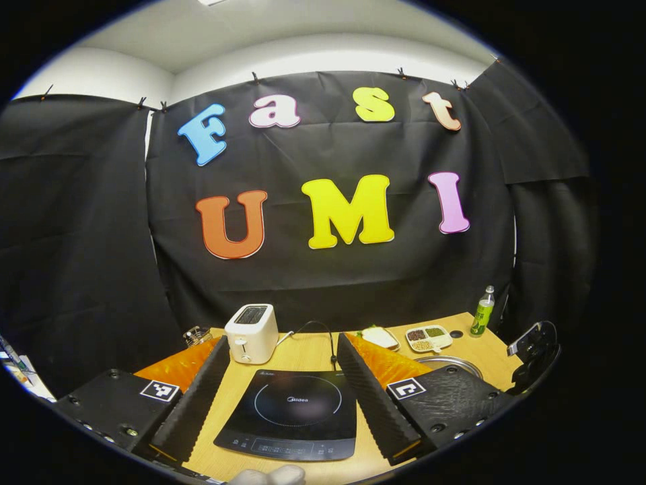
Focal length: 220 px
the spot at pixel x=301, y=403 depth (from camera) (meters) = 0.35
sensor-to-spot at pixel x=181, y=319 distance (meters) = 0.82
depth of the spot at pixel x=322, y=316 (meters) = 0.84
the spot at pixel x=291, y=197 depth from viewpoint (meters) = 0.81
the spot at pixel x=307, y=347 z distance from camera (meters) = 0.66
the spot at pixel x=307, y=347–the spot at pixel x=181, y=319 distance (meters) = 0.65
estimated depth of the spot at pixel x=159, y=115 (meters) = 0.71
